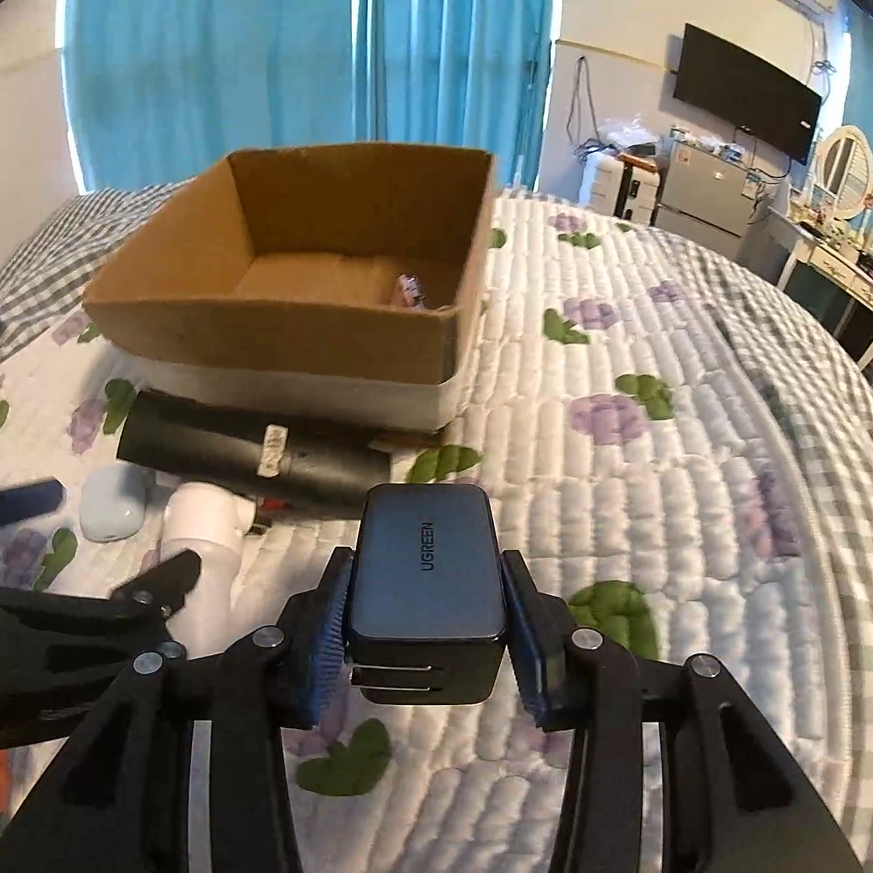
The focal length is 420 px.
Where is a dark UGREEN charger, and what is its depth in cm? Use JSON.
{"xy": [426, 610], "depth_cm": 9.2}
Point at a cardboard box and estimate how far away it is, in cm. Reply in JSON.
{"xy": [340, 225], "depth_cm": 30.1}
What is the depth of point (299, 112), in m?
1.178
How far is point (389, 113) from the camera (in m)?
1.573
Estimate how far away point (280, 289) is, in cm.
30.4
